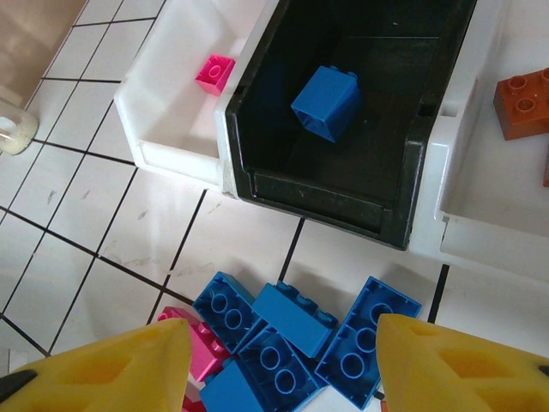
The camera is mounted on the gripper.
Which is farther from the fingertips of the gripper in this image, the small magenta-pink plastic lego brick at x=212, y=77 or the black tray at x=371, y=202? the small magenta-pink plastic lego brick
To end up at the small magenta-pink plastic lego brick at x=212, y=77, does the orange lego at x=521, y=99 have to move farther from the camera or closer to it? farther
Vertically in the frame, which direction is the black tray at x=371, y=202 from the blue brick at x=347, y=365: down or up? up
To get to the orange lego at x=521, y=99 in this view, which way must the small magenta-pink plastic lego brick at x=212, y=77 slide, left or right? right
